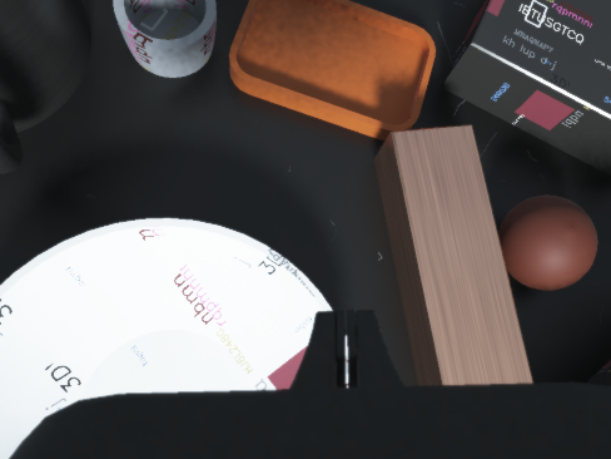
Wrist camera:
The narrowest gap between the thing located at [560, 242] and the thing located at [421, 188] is 0.6 centimetres.
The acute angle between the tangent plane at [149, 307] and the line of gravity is 52°.
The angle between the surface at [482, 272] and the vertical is 90°.
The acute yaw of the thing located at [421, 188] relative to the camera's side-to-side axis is 81°.
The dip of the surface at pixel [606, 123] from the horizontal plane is 88°.
